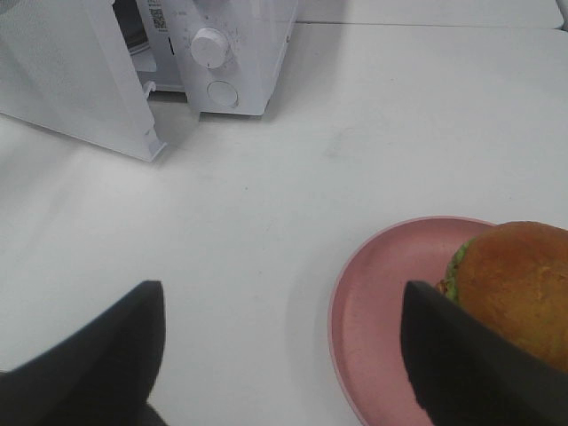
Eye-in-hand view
Q1. The glossy brown-bunned burger at [515, 287] sideways from the fingers: how far? Use a full sentence.
A1. Measured sideways from the fingers, the position of the glossy brown-bunned burger at [515, 287] is 0.141 m right.

Q2. How much more must the gripper move forward for its fingers to be level with the glossy brown-bunned burger at [515, 287]? Use a full sentence.
A2. The approach depth from the fingertips to the glossy brown-bunned burger at [515, 287] is about 0.126 m.

